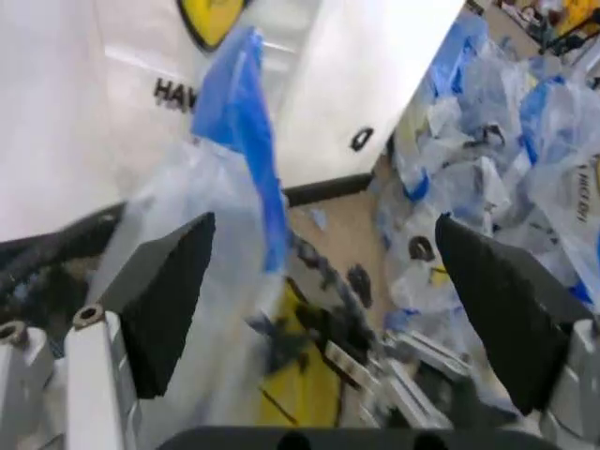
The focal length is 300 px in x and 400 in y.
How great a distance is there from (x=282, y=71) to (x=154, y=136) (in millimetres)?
209

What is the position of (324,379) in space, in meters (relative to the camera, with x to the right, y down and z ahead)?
(0.018, 0.077, 0.205)

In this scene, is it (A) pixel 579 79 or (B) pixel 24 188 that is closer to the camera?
(B) pixel 24 188

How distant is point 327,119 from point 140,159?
37.4 cm

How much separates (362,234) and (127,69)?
2.003 feet

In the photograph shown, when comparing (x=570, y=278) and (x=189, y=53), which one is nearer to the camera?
(x=189, y=53)

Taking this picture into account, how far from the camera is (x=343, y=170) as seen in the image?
0.764m

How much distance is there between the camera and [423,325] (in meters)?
0.663

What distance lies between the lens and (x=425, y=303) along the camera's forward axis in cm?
63.3

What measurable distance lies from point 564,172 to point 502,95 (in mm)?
260

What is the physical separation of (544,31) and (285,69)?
12.138ft

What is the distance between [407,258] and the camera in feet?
2.285

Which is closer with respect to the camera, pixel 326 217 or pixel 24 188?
pixel 24 188

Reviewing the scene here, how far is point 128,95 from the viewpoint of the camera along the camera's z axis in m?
0.305

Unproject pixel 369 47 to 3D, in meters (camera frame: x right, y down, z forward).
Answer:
(0.126, -0.239, 0.534)

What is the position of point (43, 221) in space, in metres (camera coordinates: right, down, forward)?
(-0.365, -0.007, 0.428)

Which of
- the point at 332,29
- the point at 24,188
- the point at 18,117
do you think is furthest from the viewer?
the point at 332,29

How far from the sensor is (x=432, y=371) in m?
0.199

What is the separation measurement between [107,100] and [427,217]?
67.3cm

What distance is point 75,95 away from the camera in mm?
345

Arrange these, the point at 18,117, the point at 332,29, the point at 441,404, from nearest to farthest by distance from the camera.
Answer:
the point at 441,404 < the point at 18,117 < the point at 332,29

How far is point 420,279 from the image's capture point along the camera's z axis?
649 millimetres

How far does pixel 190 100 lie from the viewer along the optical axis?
29.4cm
